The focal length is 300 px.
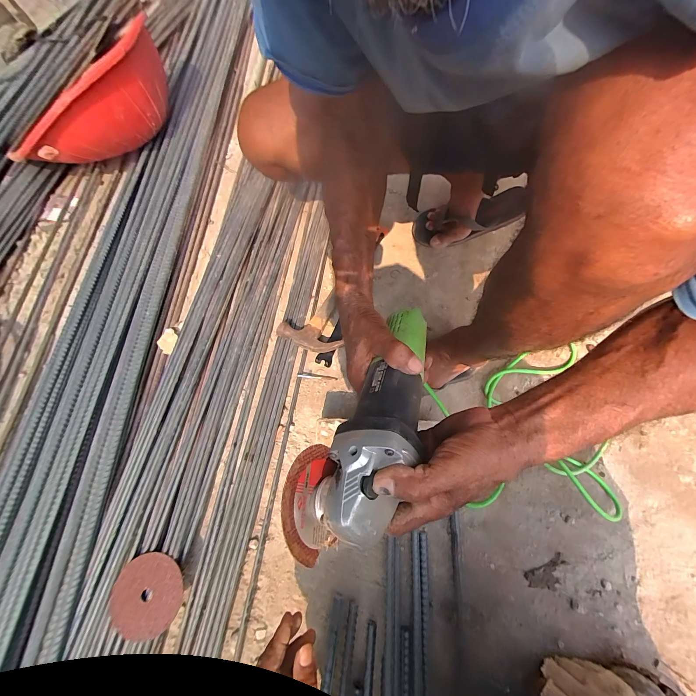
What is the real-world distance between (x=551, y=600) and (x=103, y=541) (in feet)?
2.247

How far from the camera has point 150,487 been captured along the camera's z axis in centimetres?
48.0

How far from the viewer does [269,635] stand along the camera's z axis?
17.38 inches

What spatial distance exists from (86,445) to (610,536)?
87.0 centimetres

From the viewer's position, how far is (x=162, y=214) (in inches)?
28.31

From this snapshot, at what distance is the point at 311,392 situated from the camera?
556mm

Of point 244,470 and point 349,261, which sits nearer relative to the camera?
point 349,261

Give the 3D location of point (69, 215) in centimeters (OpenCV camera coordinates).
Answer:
(-73.9, -35.2, 78.5)

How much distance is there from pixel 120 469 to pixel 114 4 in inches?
77.84

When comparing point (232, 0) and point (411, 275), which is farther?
point (232, 0)

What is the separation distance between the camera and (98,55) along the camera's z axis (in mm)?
1158

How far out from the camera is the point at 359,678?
1.362ft

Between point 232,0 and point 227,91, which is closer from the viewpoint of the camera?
point 227,91

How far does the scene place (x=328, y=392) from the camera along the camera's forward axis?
1.817 ft

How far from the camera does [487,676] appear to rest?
0.417 meters

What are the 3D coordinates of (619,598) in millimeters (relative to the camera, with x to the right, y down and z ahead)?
(410, 379, 447)

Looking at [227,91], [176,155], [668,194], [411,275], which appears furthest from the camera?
[227,91]

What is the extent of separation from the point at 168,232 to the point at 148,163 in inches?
10.99

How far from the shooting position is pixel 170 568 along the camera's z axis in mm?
437

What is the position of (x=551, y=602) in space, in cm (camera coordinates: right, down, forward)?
(30.6, 38.4, 44.6)

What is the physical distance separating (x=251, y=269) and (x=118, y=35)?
1435mm

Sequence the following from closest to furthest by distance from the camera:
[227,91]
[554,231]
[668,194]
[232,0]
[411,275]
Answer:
[668,194]
[554,231]
[411,275]
[227,91]
[232,0]

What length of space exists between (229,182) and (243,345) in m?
0.521
